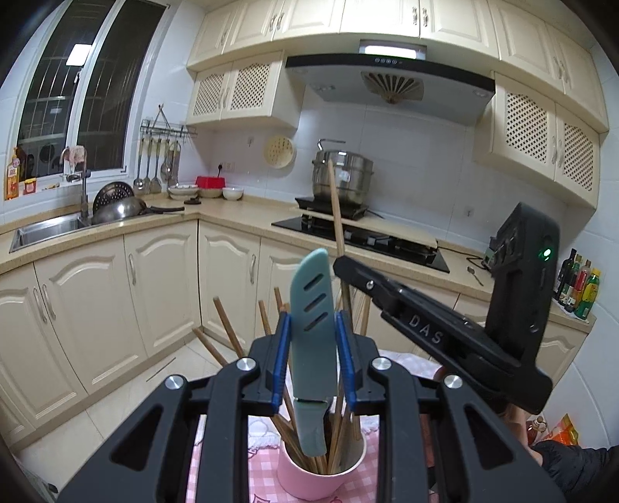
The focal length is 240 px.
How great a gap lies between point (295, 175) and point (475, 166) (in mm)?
1101

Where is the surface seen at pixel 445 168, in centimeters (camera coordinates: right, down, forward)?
(73.2, -50.0, 109.4)

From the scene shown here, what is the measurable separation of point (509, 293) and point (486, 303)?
78.4cm

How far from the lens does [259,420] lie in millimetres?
277

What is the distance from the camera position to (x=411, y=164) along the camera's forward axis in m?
1.169

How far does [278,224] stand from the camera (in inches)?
41.43

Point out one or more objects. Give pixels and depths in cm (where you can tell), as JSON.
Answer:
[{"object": "countertop", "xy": [240, 213]}, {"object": "steel pot", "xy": [342, 178], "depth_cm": 99.5}, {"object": "pink cup", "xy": [306, 478]}, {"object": "hob", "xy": [360, 240], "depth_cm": 93.5}, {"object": "teal sheathed knife", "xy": [313, 341], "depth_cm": 11.6}, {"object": "sink", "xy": [47, 232]}]

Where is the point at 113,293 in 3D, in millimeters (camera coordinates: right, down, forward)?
(-820, 141, 727)

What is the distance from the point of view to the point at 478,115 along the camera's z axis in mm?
784

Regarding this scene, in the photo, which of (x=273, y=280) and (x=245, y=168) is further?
(x=245, y=168)

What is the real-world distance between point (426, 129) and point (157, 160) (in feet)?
5.515

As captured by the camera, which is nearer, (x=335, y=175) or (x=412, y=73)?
(x=412, y=73)

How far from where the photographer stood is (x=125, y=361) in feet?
2.657

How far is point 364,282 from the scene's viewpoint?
16.2 cm

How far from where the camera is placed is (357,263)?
0.577ft

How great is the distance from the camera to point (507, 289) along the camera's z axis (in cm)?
10.5

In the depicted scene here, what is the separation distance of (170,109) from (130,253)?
107.9cm

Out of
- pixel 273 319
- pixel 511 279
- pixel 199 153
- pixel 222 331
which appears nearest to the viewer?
pixel 511 279
